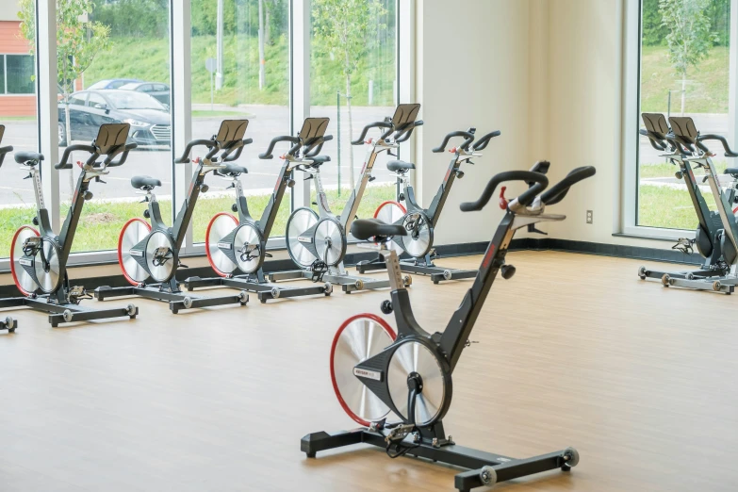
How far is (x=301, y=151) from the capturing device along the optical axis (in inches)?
330

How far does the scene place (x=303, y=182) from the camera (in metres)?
9.52

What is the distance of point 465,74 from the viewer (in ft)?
34.6

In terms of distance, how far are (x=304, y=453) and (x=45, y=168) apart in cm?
492

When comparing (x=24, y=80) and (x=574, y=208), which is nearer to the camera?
(x=24, y=80)

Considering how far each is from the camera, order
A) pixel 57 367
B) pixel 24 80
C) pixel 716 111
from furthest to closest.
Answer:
pixel 716 111 > pixel 24 80 > pixel 57 367

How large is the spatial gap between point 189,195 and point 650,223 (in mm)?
4819

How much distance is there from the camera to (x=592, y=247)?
422 inches

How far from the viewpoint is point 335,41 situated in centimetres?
997

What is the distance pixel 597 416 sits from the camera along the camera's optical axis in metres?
4.56

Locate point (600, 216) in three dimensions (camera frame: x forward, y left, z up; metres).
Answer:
(10.59, -2.35, 0.30)

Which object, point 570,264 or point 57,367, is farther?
point 570,264

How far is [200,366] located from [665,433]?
8.24 feet

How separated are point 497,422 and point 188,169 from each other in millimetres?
5114

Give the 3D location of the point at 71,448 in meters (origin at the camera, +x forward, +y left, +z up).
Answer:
(4.06, 1.16, -0.79)

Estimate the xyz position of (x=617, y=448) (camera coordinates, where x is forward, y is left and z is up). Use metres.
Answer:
(4.07, -0.97, -0.79)

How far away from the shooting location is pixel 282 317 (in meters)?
7.18

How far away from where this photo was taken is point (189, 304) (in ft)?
24.4

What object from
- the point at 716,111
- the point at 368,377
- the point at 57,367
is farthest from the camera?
the point at 716,111

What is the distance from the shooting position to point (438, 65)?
10.3 m

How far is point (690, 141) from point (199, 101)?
4165mm

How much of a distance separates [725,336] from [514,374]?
5.88ft
